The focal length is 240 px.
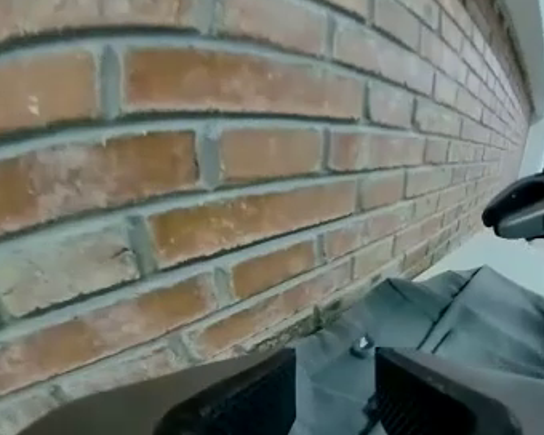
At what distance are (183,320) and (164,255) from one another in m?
0.07

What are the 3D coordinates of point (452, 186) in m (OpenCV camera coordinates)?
(0.434, -0.086, 0.483)

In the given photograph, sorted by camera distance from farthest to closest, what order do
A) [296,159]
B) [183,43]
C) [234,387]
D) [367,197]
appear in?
[367,197], [296,159], [183,43], [234,387]

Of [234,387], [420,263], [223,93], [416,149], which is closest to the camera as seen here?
[234,387]

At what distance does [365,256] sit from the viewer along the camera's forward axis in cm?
34.9

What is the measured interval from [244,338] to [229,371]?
0.21 meters

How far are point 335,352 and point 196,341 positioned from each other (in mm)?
144

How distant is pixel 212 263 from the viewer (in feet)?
0.70

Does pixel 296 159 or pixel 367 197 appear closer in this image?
pixel 296 159

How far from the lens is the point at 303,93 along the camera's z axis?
0.698 ft

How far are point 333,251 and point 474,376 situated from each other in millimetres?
257

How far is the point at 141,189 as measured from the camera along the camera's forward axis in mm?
170

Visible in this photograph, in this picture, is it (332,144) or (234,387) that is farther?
(332,144)

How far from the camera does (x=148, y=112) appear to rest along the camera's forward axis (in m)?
0.16

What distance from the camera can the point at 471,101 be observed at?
1.395ft

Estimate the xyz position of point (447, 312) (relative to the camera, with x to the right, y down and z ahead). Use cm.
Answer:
(22.1, 12.4, 24.2)

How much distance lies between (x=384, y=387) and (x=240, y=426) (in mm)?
58

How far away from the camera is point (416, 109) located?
12.31 inches

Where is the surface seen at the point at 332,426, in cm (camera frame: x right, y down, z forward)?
(4.0, 17.4, 15.5)

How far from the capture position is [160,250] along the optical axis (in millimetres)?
187

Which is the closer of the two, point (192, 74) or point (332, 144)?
point (192, 74)

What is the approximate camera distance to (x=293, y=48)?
0.634 feet

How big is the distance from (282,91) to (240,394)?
0.21 meters
